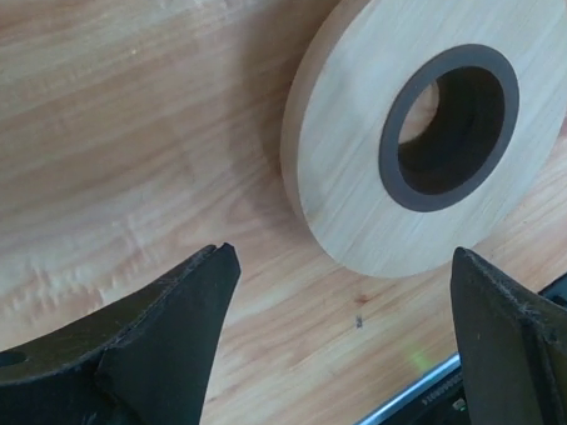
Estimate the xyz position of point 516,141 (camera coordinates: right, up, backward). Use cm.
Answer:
(8.9, 2.7, -19.8)

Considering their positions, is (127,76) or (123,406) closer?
(123,406)

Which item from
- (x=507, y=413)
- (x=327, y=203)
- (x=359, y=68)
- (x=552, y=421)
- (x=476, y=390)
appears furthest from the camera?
(x=327, y=203)

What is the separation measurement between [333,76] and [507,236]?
0.560 ft

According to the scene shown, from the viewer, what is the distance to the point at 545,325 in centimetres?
8.9

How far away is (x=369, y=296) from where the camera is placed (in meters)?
0.248

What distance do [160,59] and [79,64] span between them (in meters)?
0.021

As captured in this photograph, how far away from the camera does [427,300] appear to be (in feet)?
0.888

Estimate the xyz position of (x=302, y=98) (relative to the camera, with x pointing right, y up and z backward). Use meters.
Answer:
(0.006, 0.033, -0.154)

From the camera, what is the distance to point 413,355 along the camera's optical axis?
290 mm

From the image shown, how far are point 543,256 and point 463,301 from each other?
20.4 centimetres

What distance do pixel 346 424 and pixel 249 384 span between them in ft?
0.267

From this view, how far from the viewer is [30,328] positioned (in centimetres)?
17.9

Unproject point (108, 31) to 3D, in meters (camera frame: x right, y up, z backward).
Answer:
(-0.045, 0.047, -0.145)

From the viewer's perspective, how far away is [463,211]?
20.4 centimetres

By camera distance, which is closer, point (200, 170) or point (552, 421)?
point (552, 421)

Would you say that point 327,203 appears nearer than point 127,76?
No

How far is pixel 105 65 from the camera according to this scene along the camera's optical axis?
5.85 inches

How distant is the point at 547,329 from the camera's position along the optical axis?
0.286ft

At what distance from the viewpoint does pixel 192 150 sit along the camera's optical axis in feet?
0.564

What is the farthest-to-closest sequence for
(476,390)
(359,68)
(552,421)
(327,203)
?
(327,203), (359,68), (476,390), (552,421)

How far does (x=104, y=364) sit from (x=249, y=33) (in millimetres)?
113

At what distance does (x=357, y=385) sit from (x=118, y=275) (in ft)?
0.491
